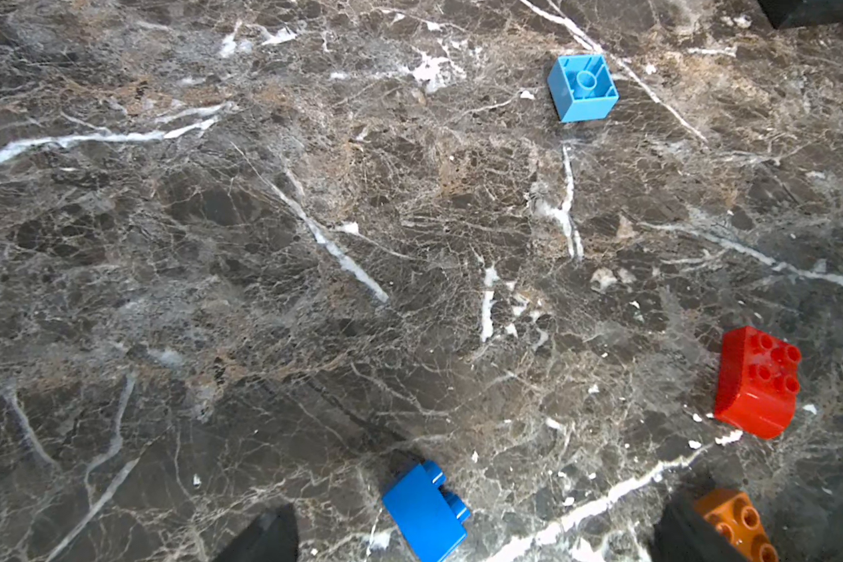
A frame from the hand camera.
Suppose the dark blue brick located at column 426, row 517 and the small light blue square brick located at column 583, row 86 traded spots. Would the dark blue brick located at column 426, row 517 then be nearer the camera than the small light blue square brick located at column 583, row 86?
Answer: no
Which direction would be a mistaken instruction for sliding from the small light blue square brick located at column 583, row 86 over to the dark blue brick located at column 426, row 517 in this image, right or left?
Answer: right
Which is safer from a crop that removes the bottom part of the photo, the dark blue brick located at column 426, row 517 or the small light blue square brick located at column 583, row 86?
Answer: the small light blue square brick
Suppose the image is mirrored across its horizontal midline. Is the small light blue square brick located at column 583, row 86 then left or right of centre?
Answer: right
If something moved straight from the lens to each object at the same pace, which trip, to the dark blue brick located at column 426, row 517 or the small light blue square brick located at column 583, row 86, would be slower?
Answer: the small light blue square brick
